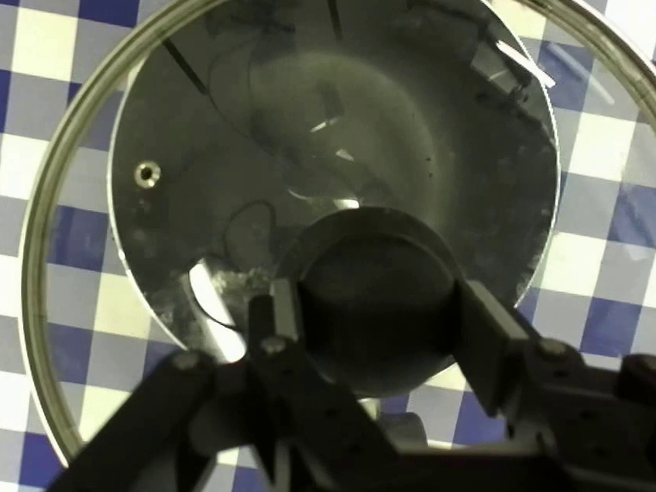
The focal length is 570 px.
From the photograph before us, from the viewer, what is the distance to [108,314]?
15.84 inches

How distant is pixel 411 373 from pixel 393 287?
25mm

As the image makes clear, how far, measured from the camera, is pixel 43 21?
0.374 m

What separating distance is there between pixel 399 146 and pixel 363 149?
13 mm

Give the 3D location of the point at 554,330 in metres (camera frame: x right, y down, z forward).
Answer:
(0.170, 0.064, 0.451)

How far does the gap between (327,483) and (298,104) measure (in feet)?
0.500

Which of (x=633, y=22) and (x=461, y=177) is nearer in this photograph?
(x=461, y=177)

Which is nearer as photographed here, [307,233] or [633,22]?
[307,233]

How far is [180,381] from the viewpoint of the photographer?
109 millimetres

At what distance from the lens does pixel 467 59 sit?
0.690ft

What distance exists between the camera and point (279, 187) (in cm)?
20.8

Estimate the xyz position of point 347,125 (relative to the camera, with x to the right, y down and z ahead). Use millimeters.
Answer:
(7, -44, 211)

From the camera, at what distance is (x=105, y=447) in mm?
90

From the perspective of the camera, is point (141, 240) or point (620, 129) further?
point (620, 129)

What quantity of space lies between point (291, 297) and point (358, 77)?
98mm

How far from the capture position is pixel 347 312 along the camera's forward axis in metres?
0.152

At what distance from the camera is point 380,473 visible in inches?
3.31

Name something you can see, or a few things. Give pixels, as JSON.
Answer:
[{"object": "clear lid", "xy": [74, 228]}]
